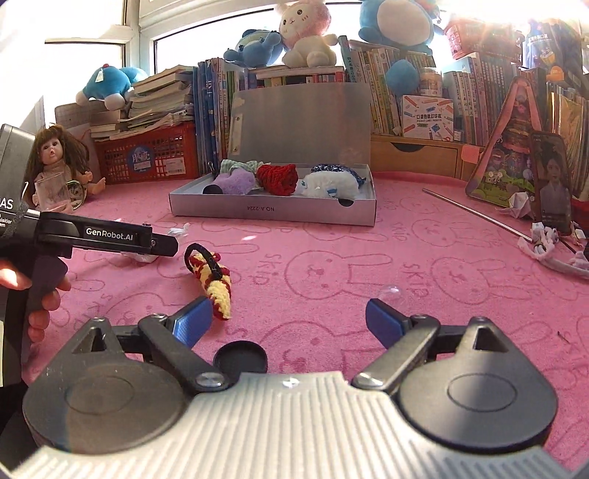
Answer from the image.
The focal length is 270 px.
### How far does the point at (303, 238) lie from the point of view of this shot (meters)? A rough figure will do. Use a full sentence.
In this image, the depth of the point at (303, 238) is roughly 0.31 meters.

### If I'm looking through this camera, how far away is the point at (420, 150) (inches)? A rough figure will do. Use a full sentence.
The camera sees the point at (420, 150) at a depth of 21 inches.

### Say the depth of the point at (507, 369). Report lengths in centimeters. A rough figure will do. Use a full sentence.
The camera is separated from the point at (507, 369) by 5 centimeters.

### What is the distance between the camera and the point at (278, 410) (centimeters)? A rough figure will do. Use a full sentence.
From the viewpoint of this photo, the point at (278, 410) is 5 centimeters away.

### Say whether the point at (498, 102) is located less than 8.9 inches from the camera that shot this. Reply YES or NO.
NO

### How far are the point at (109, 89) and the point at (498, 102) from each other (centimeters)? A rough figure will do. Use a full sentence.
The distance from the point at (109, 89) to the point at (498, 102) is 100 centimeters.

